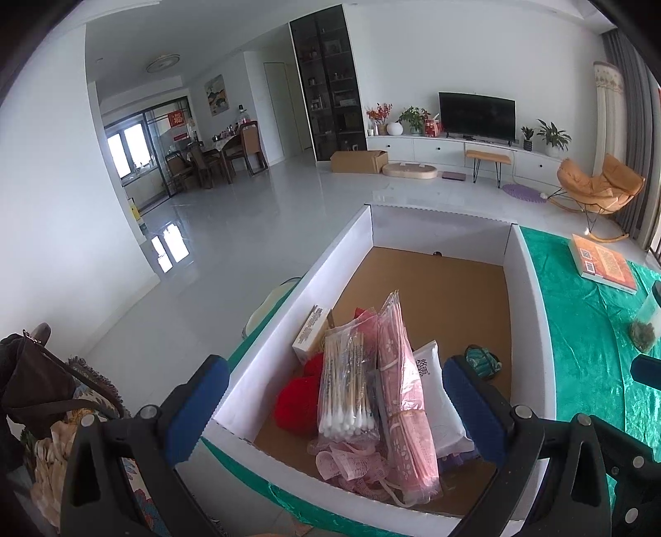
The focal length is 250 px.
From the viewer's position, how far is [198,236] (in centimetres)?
221.2

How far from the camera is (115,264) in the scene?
1.28 metres

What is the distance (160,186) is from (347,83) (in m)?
3.98

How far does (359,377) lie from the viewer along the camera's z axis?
9.52 inches

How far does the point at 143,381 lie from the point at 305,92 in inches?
140.16

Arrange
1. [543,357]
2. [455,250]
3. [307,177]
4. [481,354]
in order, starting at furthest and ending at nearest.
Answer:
[307,177] → [455,250] → [481,354] → [543,357]

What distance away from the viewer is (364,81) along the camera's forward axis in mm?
2277

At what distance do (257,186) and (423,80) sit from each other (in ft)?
8.04

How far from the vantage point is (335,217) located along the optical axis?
1984 mm

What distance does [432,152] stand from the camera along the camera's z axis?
2391 millimetres

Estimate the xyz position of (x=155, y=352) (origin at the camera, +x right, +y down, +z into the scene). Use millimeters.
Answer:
(-1030, 384, 1167)

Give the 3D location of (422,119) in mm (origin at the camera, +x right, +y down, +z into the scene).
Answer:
(980, -1853, 2295)

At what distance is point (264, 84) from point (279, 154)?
1.31 metres

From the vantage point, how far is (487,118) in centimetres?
189.9

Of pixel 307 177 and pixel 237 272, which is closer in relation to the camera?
pixel 237 272

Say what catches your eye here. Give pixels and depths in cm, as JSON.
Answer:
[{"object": "white wipes pack", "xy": [433, 397], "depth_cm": 21.2}, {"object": "pink pack", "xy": [403, 384], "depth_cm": 21.3}, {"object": "swab pack", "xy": [347, 397], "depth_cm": 22.6}, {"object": "box", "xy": [533, 298], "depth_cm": 25.5}, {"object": "small teal pouch", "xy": [481, 362], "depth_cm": 28.2}]

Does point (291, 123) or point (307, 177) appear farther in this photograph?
point (291, 123)

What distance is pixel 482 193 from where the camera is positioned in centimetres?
193.4
